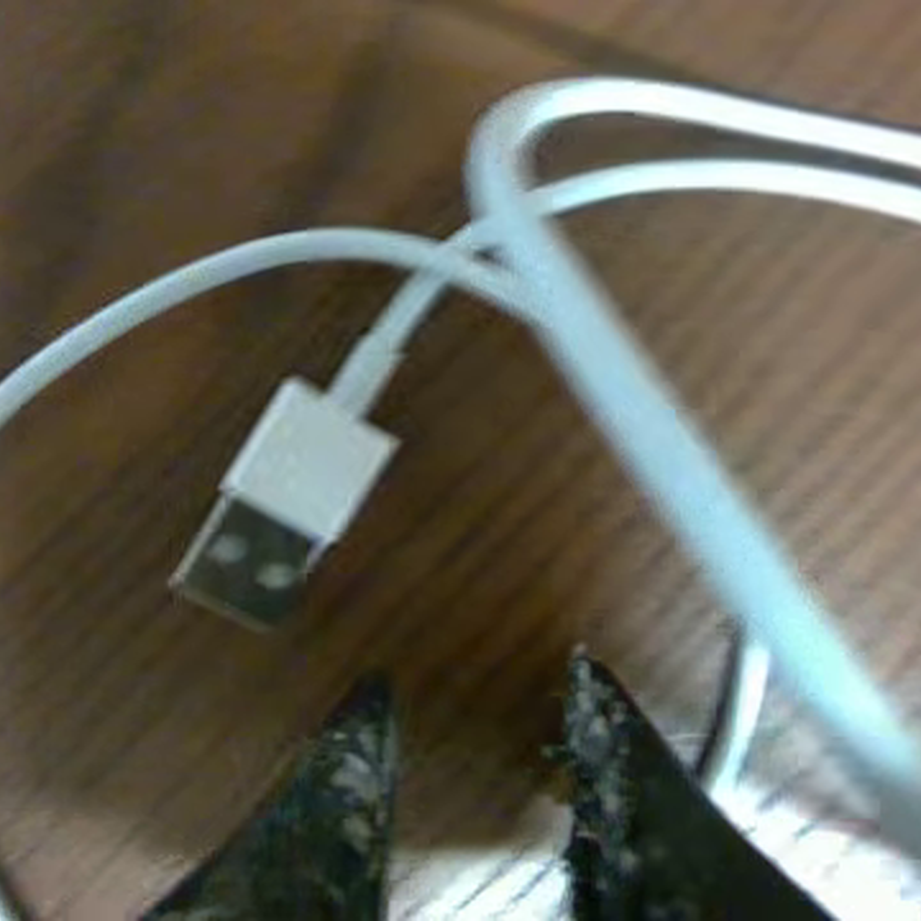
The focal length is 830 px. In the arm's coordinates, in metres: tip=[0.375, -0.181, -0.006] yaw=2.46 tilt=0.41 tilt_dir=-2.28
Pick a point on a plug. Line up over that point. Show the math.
Plug: at (313, 456)
Spot straight below the gripper: (461, 749)
Offset right in the image ~ -0.016 m
Offset up in the image ~ 0.034 m
Image right, in the arm's axes = (cos(yaw), sin(yaw)) = (cos(2.46), sin(2.46)) = (-0.777, 0.630)
Image up, in the arm's axes = (-sin(yaw), cos(yaw)) = (-0.630, -0.777)
Move = offset right * image right + offset up * image up = -0.016 * (-0.777, 0.630) + 0.034 * (-0.630, -0.777) = (-0.009, -0.036) m
Target = tip + move = (0.375, -0.181) + (-0.009, -0.036) = (0.366, -0.217) m
Distance to move = sqrt((-0.009)**2 + (-0.036)**2) = 0.037 m
Already lined up (within 0.02 m)? 0.037 >= 0.02, so no
